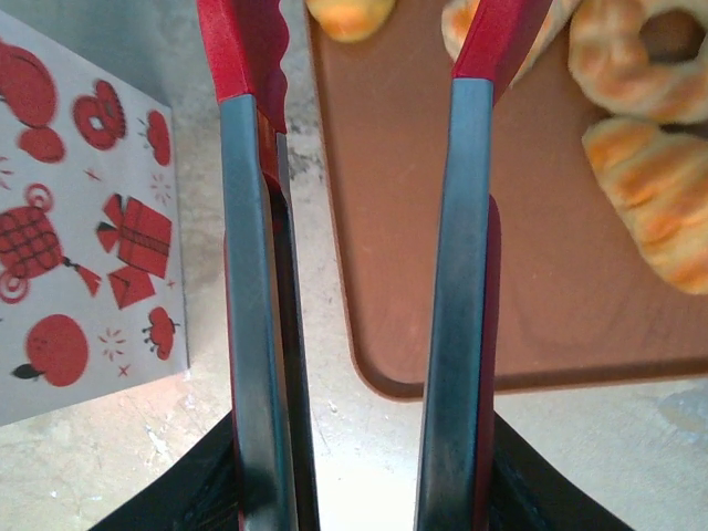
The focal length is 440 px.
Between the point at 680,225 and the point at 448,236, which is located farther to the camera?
the point at 680,225

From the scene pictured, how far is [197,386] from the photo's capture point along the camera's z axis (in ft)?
1.075

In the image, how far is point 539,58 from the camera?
278 mm

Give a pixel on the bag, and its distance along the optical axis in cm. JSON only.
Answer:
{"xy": [77, 220], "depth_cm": 24.6}

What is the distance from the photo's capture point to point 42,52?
242mm

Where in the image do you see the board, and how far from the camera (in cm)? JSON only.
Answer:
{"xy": [531, 278], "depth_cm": 27.3}

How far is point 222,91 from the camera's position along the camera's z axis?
0.076 meters

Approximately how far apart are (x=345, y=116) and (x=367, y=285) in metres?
0.121

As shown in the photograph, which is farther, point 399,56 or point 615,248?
point 399,56

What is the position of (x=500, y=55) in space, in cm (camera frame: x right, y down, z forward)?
(2.3, -3.3, 6.8)

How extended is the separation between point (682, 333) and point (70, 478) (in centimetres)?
45.6

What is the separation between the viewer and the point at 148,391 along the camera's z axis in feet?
1.107

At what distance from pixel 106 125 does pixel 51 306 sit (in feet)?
0.409

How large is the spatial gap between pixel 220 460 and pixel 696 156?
0.263 meters

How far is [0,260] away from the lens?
0.201 m

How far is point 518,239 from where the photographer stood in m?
0.276

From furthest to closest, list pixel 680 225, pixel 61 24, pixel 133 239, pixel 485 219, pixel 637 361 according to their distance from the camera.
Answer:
pixel 61 24, pixel 133 239, pixel 637 361, pixel 680 225, pixel 485 219

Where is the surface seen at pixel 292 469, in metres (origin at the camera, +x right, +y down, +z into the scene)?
(-0.010, 0.033, 0.070)

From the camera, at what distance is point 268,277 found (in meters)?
0.070
